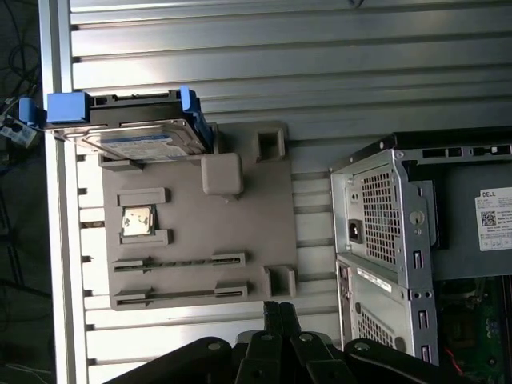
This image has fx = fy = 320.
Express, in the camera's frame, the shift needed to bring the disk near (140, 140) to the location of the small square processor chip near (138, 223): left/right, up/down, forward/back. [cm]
3.6 centimetres to the left, 7.7 centimetres down and 9.3 centimetres forward

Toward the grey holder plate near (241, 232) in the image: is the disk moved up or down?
down

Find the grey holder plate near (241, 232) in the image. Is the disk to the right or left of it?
left

